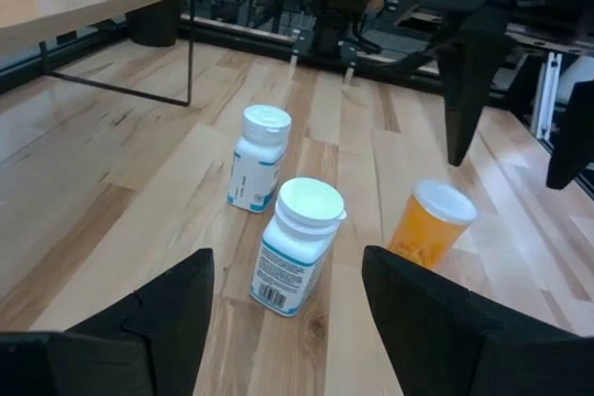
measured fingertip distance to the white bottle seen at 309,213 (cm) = 9.1
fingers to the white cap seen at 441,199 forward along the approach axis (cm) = 14.5
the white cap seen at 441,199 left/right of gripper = right
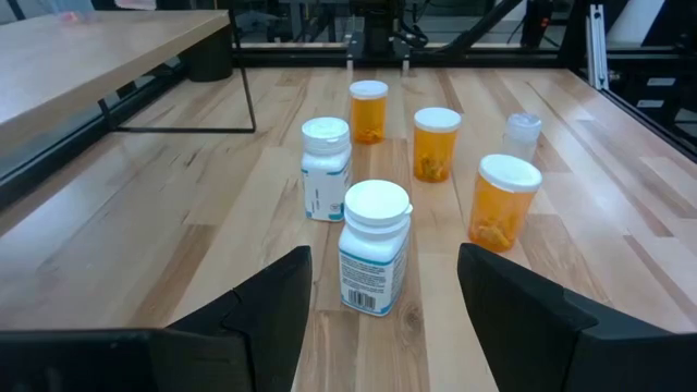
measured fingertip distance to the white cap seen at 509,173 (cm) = 18.5
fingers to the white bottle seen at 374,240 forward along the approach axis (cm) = 9.1
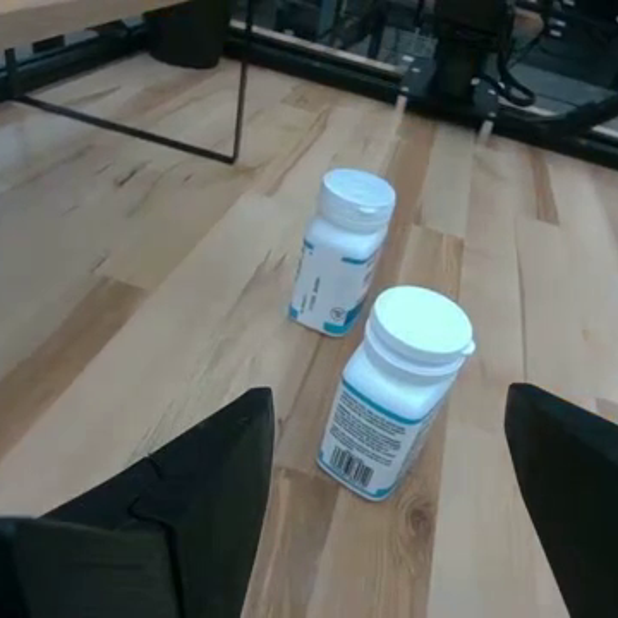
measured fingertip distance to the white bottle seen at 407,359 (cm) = 9.3
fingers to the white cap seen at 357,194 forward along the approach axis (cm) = 18.7
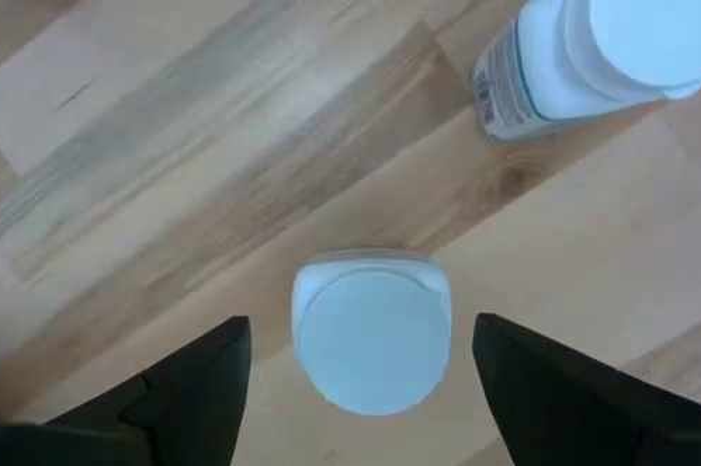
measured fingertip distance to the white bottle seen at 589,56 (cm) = 9.0
